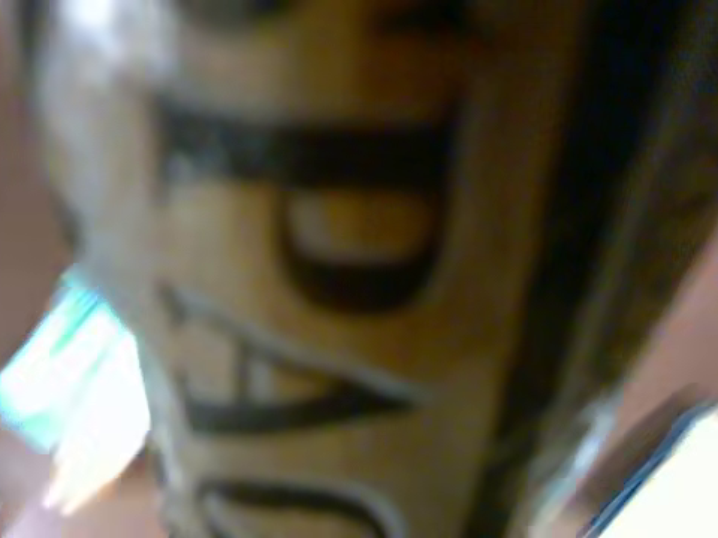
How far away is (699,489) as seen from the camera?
1.165 feet

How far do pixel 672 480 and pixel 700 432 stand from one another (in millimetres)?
49

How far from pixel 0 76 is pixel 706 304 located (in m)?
0.708

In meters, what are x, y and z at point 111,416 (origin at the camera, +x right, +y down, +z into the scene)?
(-0.183, 0.109, 0.348)

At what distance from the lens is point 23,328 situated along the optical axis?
1.340 feet

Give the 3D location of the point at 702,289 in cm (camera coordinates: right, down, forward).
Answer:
(29.1, 1.7, 42.5)

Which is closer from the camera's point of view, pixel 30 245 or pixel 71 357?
pixel 71 357

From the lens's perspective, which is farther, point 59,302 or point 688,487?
point 59,302

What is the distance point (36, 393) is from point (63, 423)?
0.031 metres

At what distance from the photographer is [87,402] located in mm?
359

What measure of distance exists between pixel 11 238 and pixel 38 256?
0.034m

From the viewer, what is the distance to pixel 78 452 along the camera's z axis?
0.364 meters

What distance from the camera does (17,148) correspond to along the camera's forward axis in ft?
1.505

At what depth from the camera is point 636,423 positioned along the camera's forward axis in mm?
393

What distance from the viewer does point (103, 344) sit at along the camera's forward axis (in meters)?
0.378

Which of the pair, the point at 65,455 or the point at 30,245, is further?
the point at 30,245

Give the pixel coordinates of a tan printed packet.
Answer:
[352,269]

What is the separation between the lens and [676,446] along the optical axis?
37.5cm
